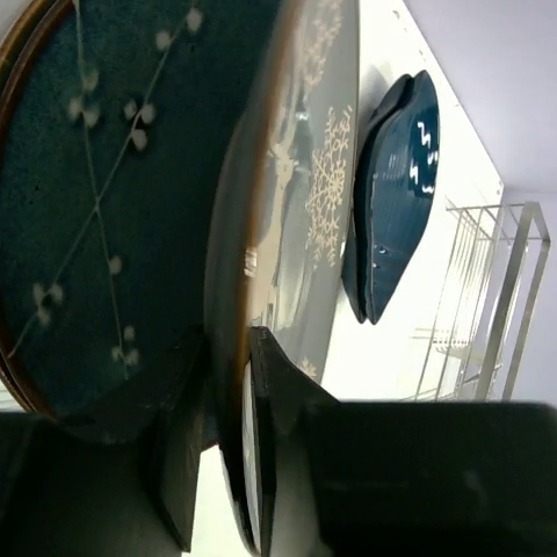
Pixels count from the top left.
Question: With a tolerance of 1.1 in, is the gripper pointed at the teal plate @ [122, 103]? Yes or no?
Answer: no

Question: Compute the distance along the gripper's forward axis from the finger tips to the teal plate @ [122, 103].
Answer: approximately 2.6 in

